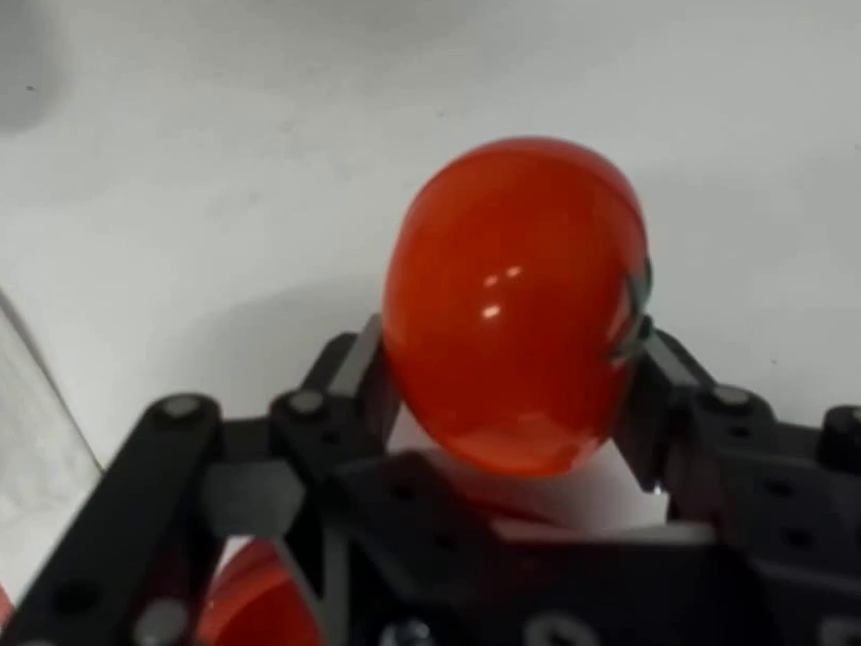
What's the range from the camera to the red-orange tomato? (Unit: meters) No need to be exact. 0.13m
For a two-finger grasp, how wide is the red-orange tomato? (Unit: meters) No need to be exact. 0.05m
